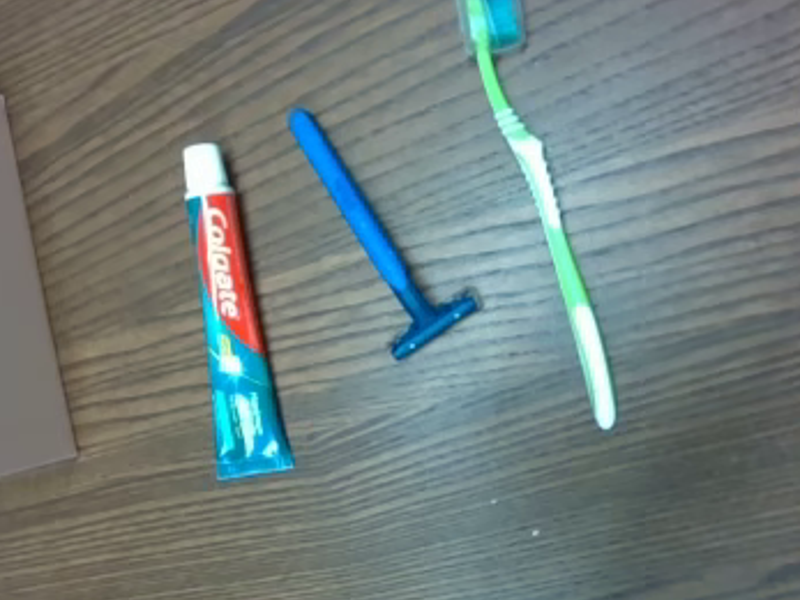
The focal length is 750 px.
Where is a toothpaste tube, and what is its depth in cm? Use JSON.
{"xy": [245, 405], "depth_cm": 33.0}
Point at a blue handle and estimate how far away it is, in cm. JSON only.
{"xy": [317, 146], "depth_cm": 31.4}
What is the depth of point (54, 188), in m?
0.37
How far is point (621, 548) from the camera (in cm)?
30.1
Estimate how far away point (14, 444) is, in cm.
33.5
